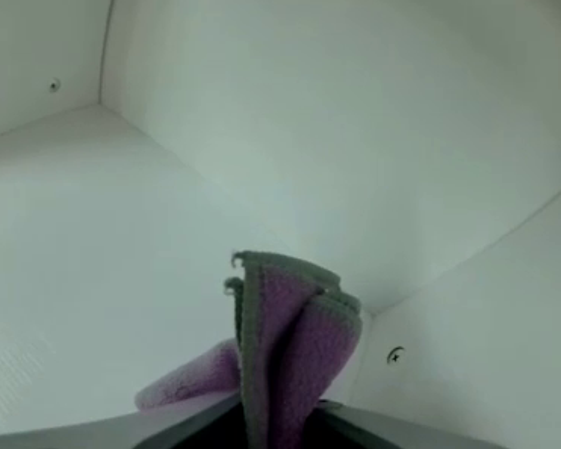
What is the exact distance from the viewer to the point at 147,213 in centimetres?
16.6

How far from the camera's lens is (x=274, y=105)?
0.535ft

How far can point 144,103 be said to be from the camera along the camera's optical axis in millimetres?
208

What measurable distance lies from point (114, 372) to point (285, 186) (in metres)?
0.176

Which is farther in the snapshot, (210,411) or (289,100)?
(289,100)

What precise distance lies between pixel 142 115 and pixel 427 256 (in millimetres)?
295

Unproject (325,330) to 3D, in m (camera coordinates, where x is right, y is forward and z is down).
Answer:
(0.019, 0.084, 0.042)

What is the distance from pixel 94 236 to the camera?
0.434ft

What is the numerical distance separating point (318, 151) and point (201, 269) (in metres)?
0.119

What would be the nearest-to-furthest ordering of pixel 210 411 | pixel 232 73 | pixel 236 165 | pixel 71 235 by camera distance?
pixel 210 411 < pixel 71 235 < pixel 232 73 < pixel 236 165

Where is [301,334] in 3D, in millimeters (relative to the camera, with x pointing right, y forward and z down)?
(9, 82, 43)

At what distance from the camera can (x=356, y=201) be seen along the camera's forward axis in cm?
16.9

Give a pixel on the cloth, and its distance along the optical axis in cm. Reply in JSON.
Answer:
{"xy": [289, 334], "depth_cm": 8.3}

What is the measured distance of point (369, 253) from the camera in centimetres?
18.1

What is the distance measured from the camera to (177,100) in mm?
193

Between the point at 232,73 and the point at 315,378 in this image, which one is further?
the point at 232,73

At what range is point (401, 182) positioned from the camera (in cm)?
14.8
